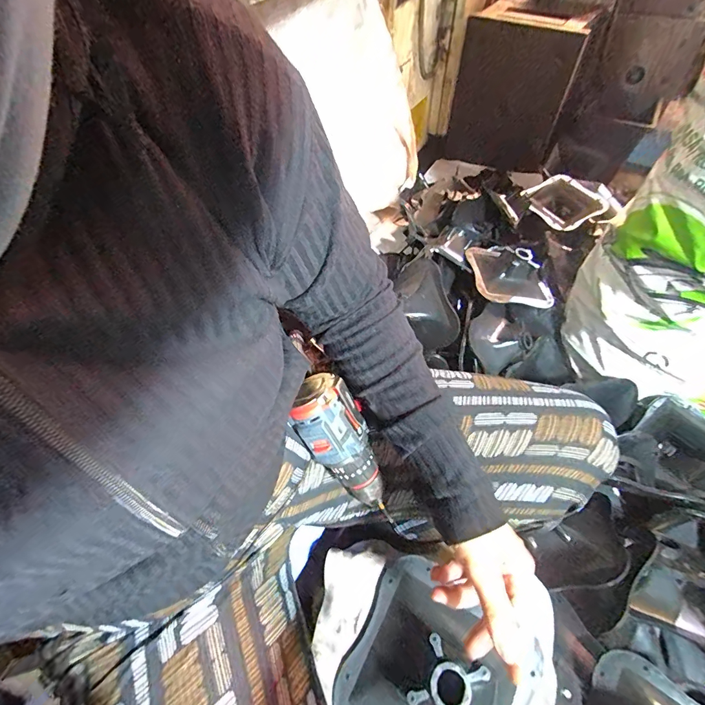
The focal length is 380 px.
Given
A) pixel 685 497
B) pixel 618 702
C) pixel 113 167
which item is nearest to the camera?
pixel 113 167

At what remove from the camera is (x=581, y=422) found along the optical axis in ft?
1.277

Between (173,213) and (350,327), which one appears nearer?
(173,213)

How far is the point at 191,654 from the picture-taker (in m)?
0.329

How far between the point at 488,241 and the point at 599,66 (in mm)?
953

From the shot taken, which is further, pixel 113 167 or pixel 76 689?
pixel 76 689

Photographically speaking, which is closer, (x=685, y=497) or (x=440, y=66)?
(x=685, y=497)

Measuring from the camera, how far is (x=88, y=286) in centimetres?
15.1

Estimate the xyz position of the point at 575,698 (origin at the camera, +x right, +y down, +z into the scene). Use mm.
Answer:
(265, 411, 452)

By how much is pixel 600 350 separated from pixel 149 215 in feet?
2.815

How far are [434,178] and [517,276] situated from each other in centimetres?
79.7

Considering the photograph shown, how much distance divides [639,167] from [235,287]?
1.838m

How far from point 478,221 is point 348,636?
0.975 metres

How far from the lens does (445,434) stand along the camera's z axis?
1.108ft

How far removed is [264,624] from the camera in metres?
0.368

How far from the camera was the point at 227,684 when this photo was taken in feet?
1.060

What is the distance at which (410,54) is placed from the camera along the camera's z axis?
3.787ft

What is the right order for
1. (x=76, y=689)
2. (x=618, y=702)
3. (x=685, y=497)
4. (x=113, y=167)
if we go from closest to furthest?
1. (x=113, y=167)
2. (x=76, y=689)
3. (x=618, y=702)
4. (x=685, y=497)

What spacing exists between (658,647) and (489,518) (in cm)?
54.1

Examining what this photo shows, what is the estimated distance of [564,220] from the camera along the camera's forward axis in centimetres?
106.9

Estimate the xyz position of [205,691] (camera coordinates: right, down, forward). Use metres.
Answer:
(-0.122, 0.282, 0.317)

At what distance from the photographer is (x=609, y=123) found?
51.53 inches

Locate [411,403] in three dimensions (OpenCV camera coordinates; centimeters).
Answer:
(5.5, 4.7, 35.1)
